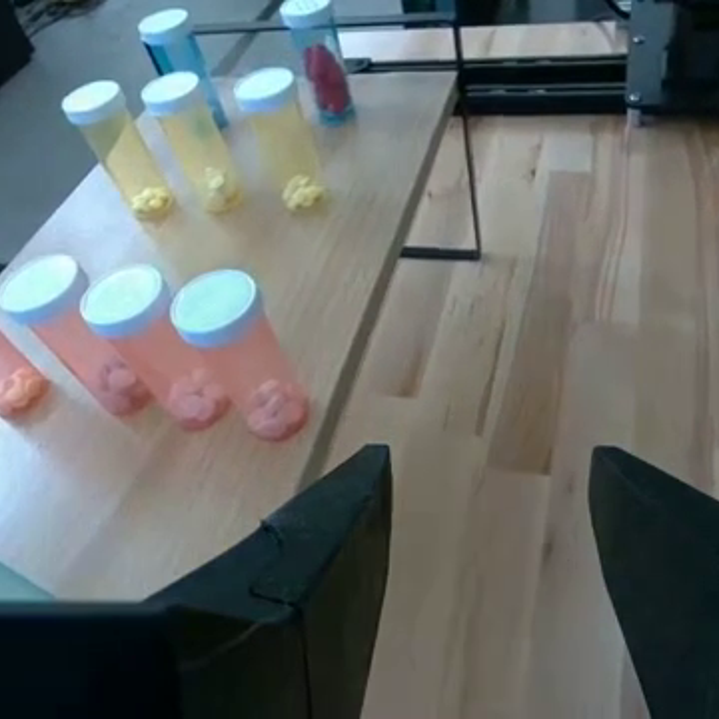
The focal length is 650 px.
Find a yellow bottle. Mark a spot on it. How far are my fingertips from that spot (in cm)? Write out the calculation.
Where the fingertips would meet: at (503, 477), depth: about 11.0 cm
Yellow bottle: at (268, 86), depth: about 28.7 cm
Ahead = object depth - fingertip depth = 28.7 - 11.0 = 17.7 cm
Right of the fingertips: about -8.8 cm
Down from the fingertips: about -14.3 cm
Straight-line distance = sqrt(ahead^2 + right^2 + down^2) = sqrt(17.7^2 + (-8.8)^2 + (-14.3)^2) = 24.4 cm
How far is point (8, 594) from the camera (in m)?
0.17
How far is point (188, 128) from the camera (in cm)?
29.0
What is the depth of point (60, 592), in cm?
20.4
